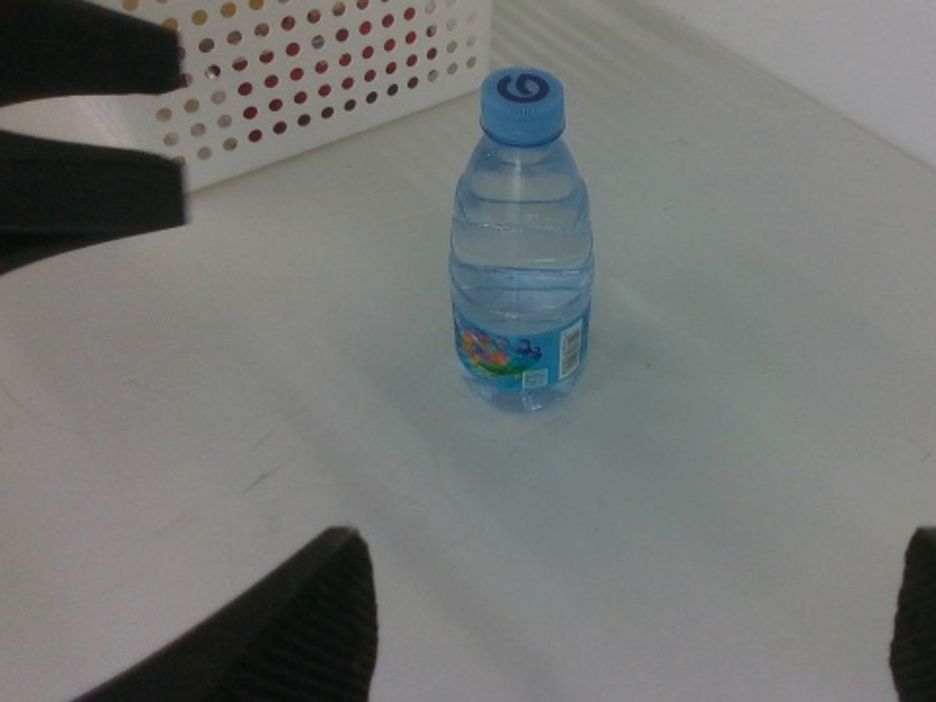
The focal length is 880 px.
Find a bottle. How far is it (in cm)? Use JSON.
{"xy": [523, 252], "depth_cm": 35.4}
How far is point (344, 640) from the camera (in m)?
0.105
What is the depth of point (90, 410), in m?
0.426
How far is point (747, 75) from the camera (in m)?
0.683
